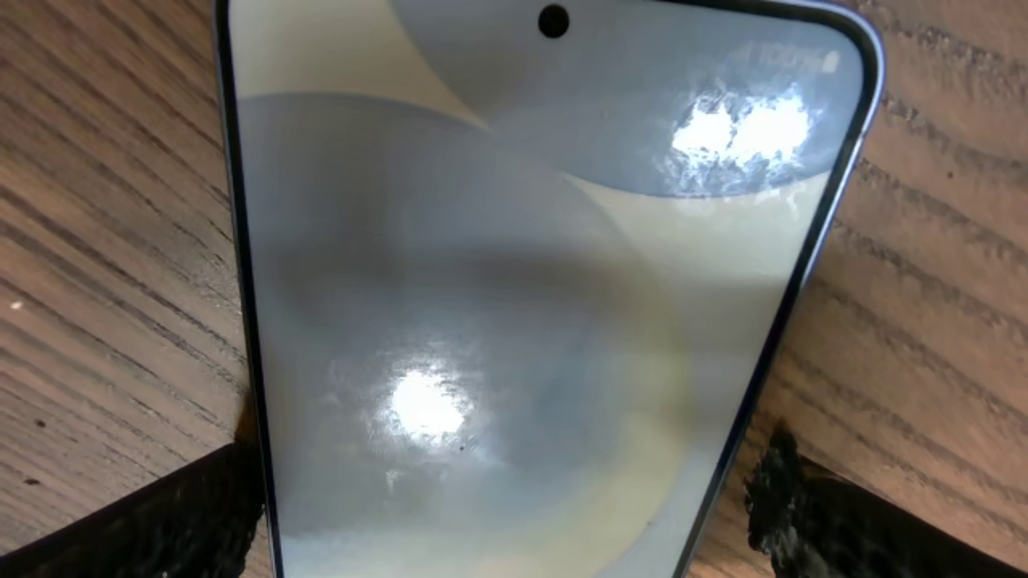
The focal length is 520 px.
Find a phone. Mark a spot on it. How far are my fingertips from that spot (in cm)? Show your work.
Where the fingertips would meet: pixel (510, 474), depth: about 9.5 cm
Phone: pixel (537, 175), depth: about 7.0 cm
Ahead = object depth - fingertip depth = 7.0 - 9.5 = -2.5 cm
Right of the fingertips: about 0.4 cm
Down from the fingertips: about -4.9 cm
Straight-line distance = sqrt(ahead^2 + right^2 + down^2) = sqrt((-2.5)^2 + 0.4^2 + (-4.9)^2) = 5.5 cm
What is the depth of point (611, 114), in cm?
6.7
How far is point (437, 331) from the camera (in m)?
0.08
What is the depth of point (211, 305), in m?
0.08
